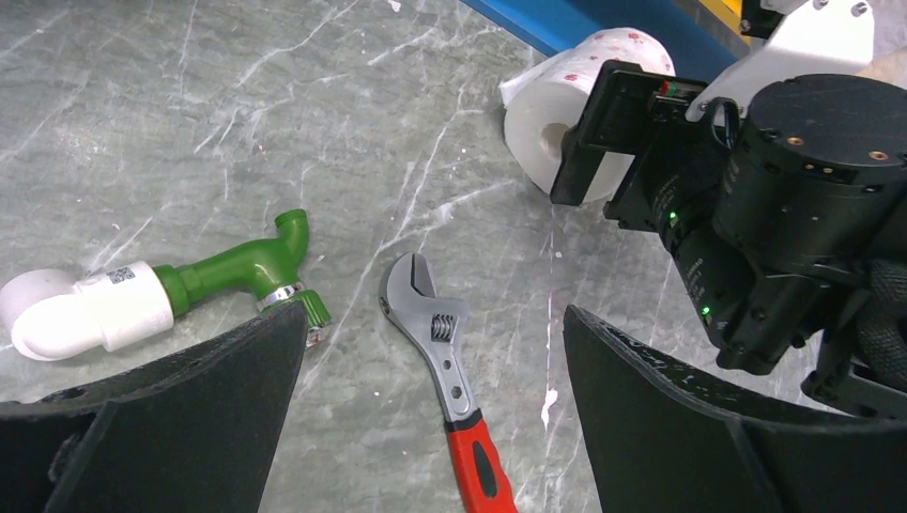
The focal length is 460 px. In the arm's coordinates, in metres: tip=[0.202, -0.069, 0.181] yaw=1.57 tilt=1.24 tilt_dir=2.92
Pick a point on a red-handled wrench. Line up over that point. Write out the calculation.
Red-handled wrench: at (449, 364)
Spot straight below the gripper: (297, 352)
Gap right in the image ~ 0.106 m
Gap up in the image ~ -0.005 m
Image right, in the arm's axes = (cos(yaw), sin(yaw)) = (cos(1.57), sin(1.57)) = (0.001, 1.000)
Image up, in the arm's axes = (-sin(yaw), cos(yaw)) = (-1.000, 0.001)
Move = gap right * image right + gap up * image up = 0.106 * (0.001, 1.000) + (-0.005) * (-1.000, 0.001) = (0.005, 0.106) m
New position = tip + move = (0.202, -0.069) + (0.005, 0.106) = (0.207, 0.037) m
Length of the move = sqrt(0.005**2 + 0.106**2) = 0.106 m
Lined up already (within 0.02 m)? 0.106 >= 0.02, so no
